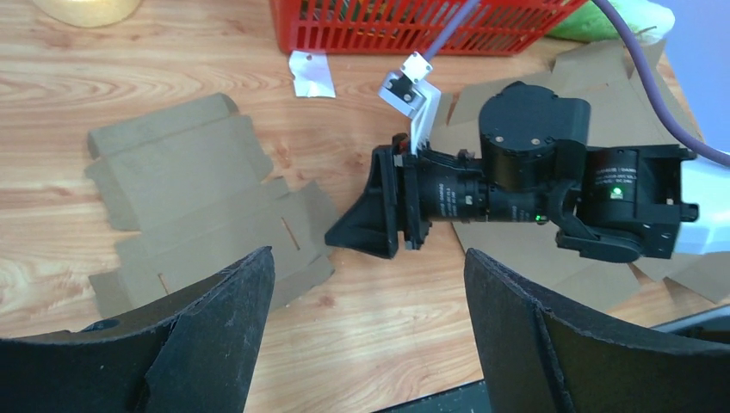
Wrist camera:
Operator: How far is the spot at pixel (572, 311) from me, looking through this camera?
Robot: Around 3.4 inches.
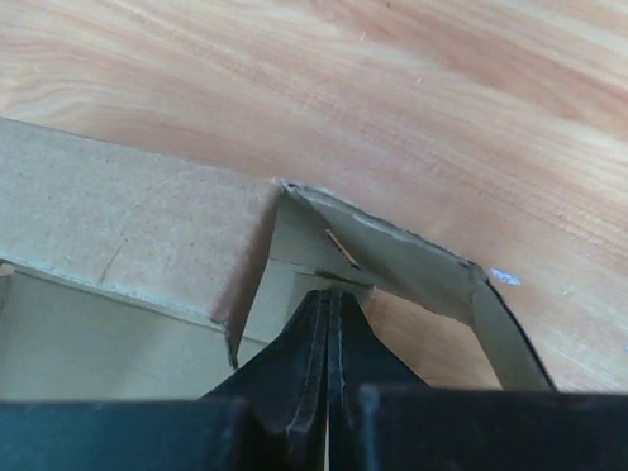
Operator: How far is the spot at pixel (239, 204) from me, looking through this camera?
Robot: Around 3.3 inches.
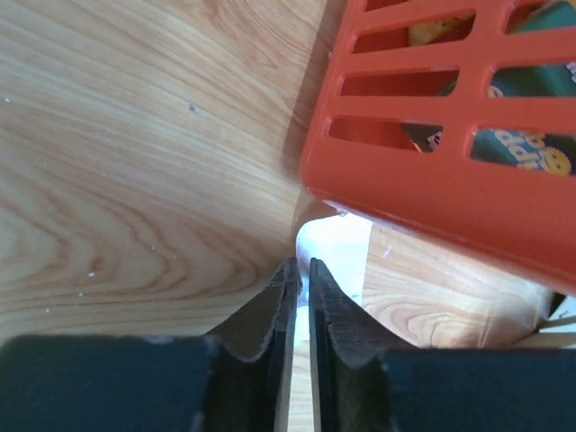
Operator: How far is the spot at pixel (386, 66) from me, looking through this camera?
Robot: Around 4.4 inches.
